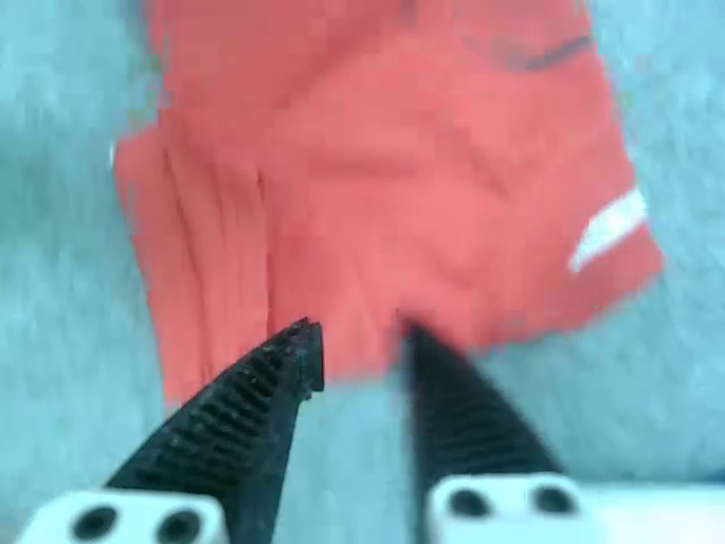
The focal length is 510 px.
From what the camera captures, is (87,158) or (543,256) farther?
(543,256)

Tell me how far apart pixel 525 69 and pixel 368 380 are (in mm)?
142

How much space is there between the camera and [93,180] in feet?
0.627

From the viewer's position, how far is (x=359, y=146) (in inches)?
7.98

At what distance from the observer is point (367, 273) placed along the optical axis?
0.698ft

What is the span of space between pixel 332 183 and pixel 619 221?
4.95 inches

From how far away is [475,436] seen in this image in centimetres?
9.2

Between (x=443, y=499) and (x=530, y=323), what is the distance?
0.165 m

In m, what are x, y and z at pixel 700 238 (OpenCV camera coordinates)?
(0.155, -0.012, 0.232)

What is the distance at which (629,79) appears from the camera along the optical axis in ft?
0.696

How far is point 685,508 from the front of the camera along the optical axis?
22.1 cm

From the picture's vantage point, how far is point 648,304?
0.769 ft

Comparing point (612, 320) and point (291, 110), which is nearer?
point (291, 110)

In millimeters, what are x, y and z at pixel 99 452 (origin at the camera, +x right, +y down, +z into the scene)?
(-105, 77, 212)

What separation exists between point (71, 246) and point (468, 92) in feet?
0.537

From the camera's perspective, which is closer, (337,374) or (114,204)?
(114,204)

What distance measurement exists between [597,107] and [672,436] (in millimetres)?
162

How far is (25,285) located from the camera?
0.640ft

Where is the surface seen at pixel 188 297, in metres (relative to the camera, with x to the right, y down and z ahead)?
(-0.066, 0.013, 0.205)

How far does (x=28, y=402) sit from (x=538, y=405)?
215 mm

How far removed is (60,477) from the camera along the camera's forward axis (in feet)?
0.694
